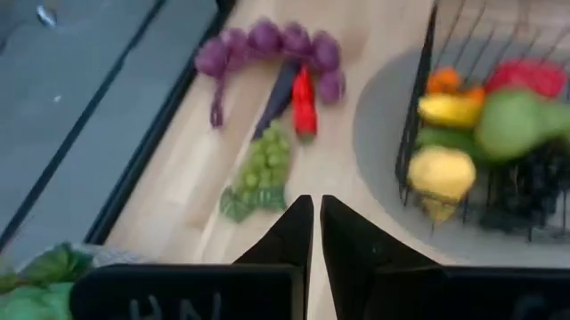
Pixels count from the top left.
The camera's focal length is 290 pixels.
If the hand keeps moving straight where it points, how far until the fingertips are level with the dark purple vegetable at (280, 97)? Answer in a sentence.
I'd say 40.6 cm.
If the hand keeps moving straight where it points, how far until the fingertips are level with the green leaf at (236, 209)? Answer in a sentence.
I'd say 25.7 cm.
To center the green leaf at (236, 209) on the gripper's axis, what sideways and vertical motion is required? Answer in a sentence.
Move the gripper 8.2 cm left and 14.5 cm down.
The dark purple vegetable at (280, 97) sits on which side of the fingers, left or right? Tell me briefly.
Confirmed: left.
